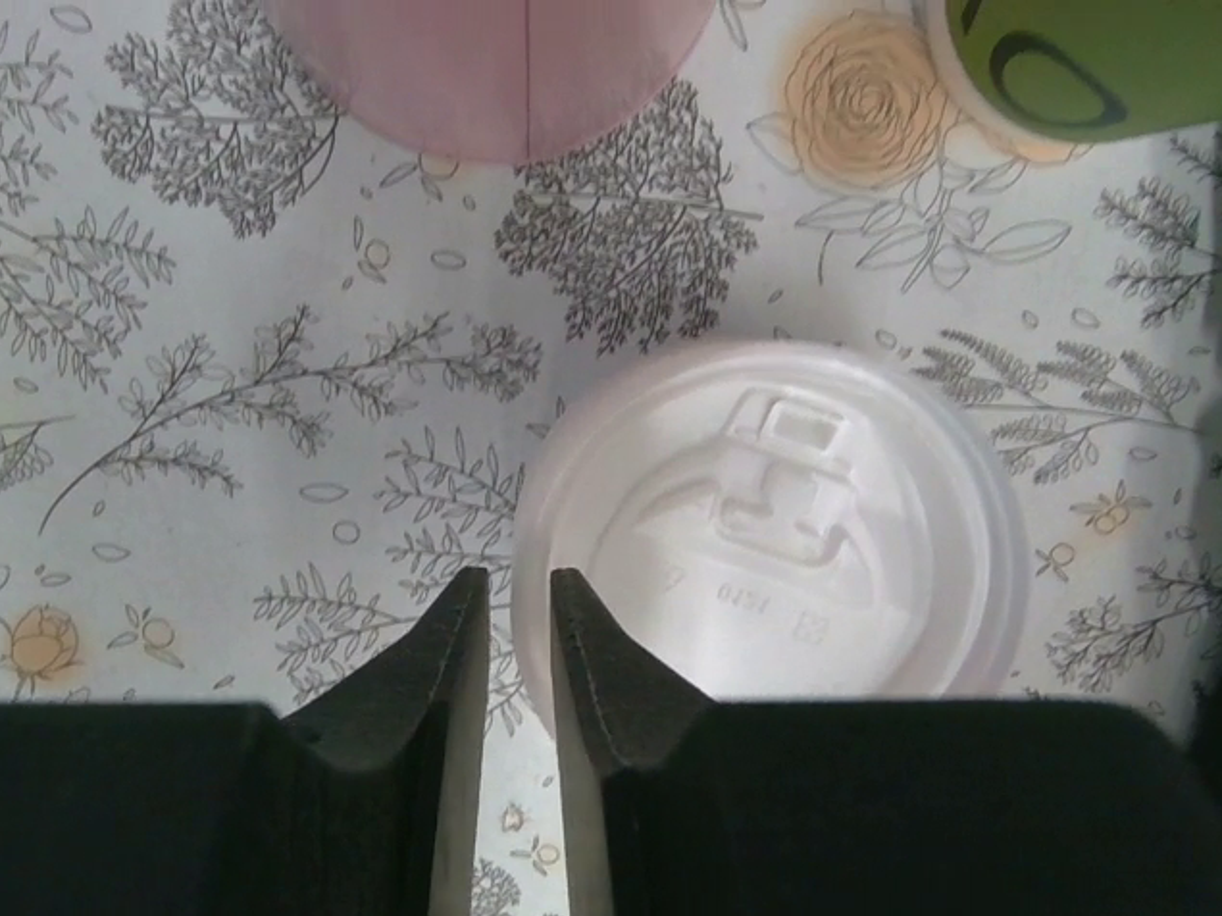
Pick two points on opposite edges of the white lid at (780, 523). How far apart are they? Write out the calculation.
Real size: about 9.2 cm
Opposite edges: (515, 545), (1016, 505)
Apparent size = sqrt((1016 - 515)^2 + (545 - 505)^2) = 503 px
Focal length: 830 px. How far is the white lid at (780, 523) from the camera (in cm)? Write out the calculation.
Depth = focal length * real size / apparent size = 830 * 9.2 / 503 = 15.2 cm
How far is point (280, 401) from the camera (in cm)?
19.9
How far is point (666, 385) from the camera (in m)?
0.15
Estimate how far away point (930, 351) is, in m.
0.20
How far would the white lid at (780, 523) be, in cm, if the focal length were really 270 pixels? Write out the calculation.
Depth = focal length * real size / apparent size = 270 * 9.2 / 503 = 4.9 cm
